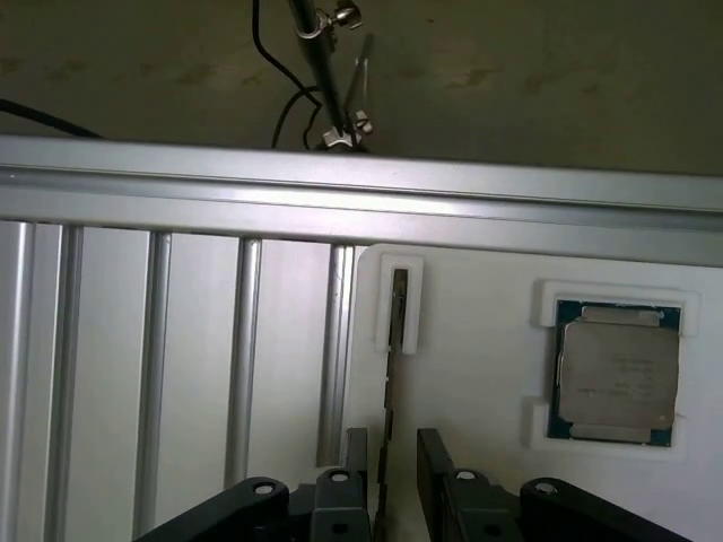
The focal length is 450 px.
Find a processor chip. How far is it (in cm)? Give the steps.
Position in the image: (616, 350)
Endpoints: (610, 439), (620, 305)
Size in pixels = √((620 − 610)² + (439 − 305)²) = 134 px
True size ≈ 5.0 cm
Distance = focal length × true size / size in pixels = 450 × 5.0 / 134 = 16.8 cm
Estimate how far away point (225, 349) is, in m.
0.191
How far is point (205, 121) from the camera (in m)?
1.055
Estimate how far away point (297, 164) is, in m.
0.190
